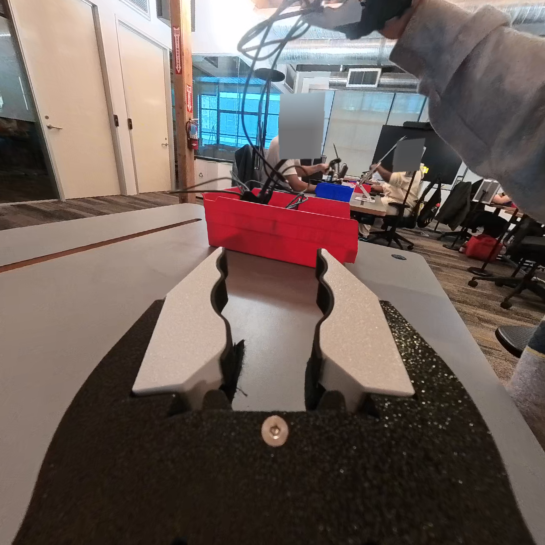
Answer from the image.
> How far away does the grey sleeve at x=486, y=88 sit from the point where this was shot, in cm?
32.7 centimeters.
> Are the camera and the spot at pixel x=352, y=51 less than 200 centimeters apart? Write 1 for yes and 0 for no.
0
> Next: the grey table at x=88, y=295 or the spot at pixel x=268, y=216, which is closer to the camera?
The grey table at x=88, y=295.
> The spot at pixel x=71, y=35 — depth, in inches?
112.7 inches.
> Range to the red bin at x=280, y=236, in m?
0.414 meters.
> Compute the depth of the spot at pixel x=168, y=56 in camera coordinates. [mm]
4066 millimeters.
